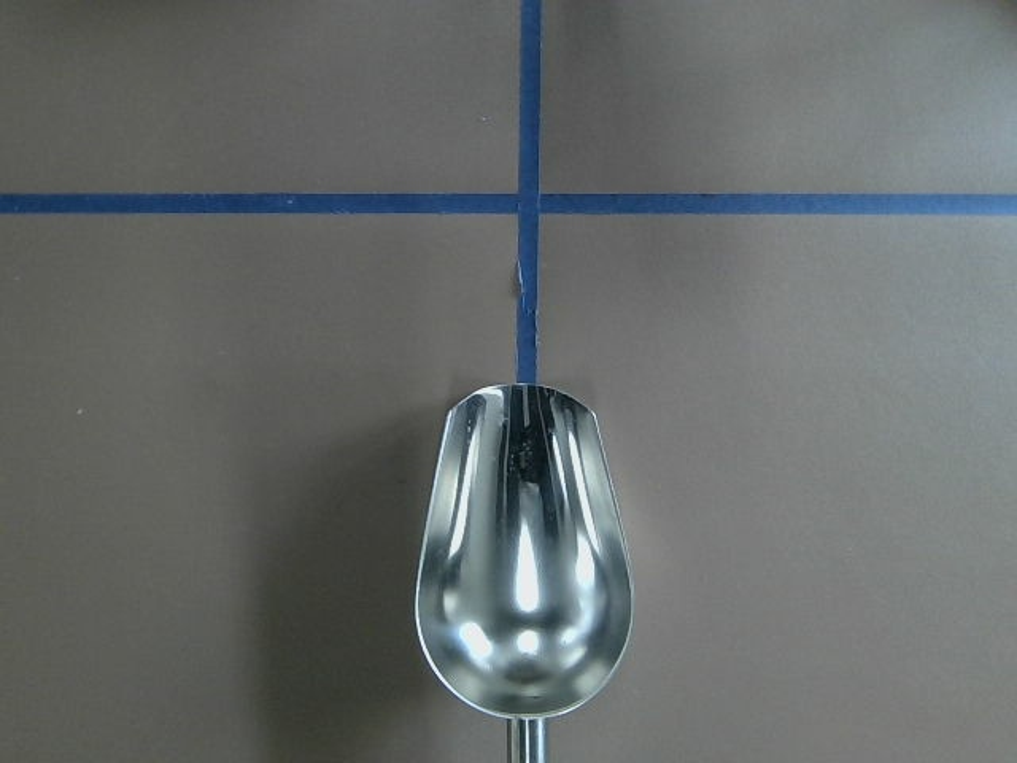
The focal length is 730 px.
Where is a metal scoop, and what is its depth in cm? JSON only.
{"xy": [525, 580], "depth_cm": 33.6}
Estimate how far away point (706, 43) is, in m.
0.359
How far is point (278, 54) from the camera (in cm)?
36.3
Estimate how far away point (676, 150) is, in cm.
36.0
